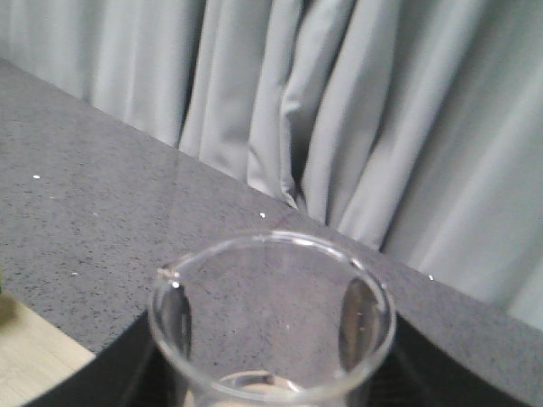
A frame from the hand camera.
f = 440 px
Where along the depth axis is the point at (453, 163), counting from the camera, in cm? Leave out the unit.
49.3

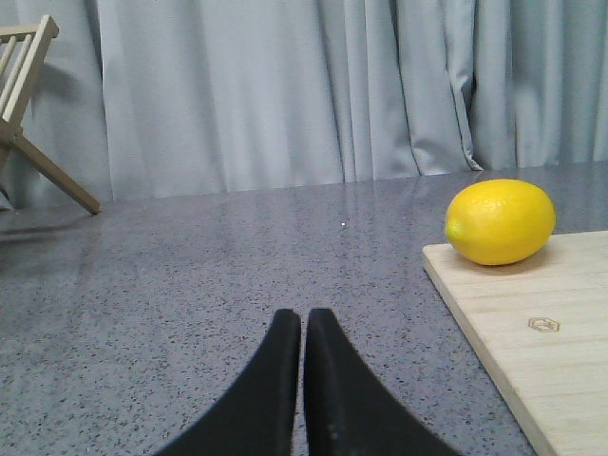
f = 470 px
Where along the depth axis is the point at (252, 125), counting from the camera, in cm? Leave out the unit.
73.3

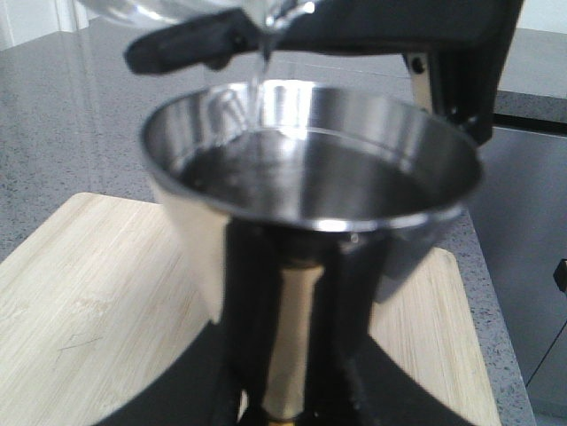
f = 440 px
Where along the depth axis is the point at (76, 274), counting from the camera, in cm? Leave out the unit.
25.7

